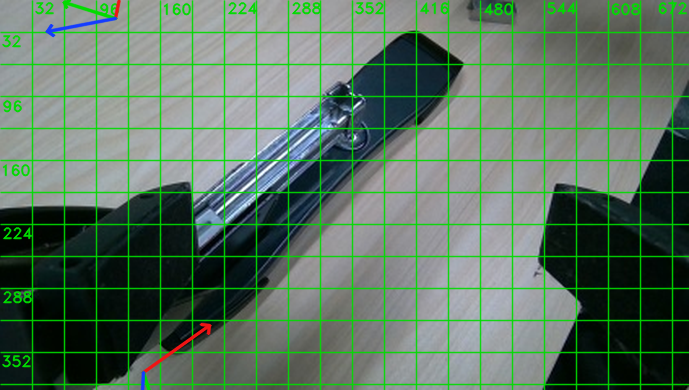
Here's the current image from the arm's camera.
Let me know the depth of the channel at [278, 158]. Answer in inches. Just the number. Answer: 6.2
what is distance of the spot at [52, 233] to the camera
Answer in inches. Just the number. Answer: 3.4
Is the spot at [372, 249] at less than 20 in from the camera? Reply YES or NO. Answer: YES
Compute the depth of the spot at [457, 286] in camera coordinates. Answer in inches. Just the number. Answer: 7.3
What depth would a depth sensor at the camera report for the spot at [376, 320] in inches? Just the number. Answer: 6.8
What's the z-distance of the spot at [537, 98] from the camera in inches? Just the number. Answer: 9.6
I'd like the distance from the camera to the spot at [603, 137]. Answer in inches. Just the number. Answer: 9.3
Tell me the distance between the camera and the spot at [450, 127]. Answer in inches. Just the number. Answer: 8.9
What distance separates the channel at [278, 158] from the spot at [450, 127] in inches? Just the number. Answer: 4.8
